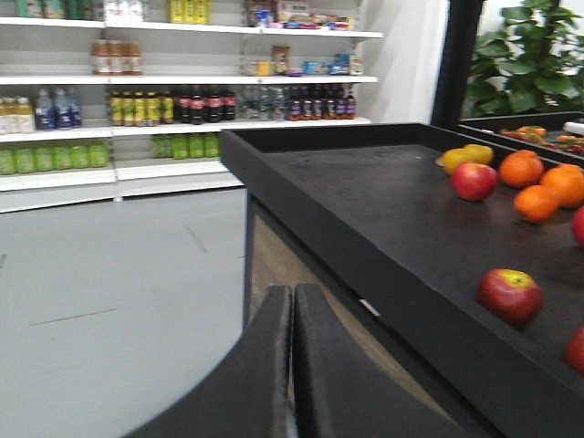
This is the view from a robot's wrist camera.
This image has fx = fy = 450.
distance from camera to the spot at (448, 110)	1.515 m.
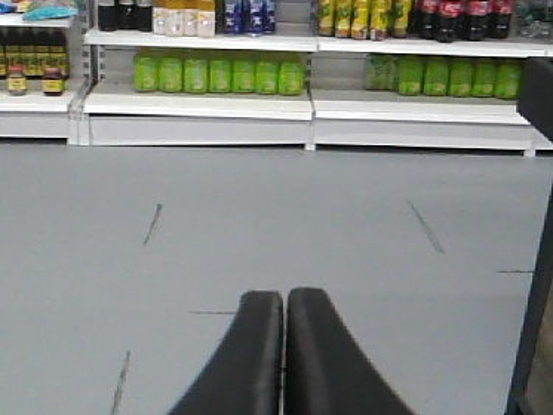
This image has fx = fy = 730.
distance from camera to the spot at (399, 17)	2.886 m.
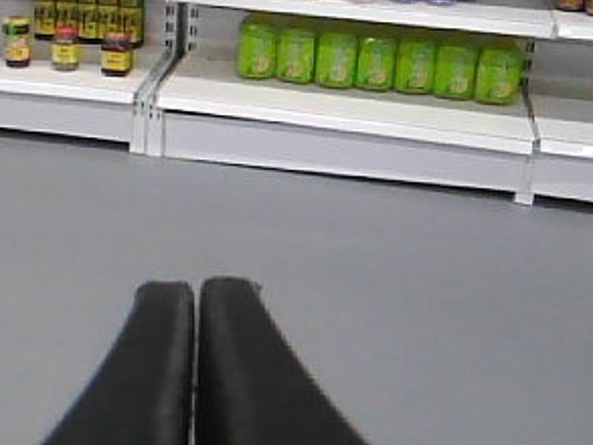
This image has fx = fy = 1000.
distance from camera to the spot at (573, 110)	2.469 m.
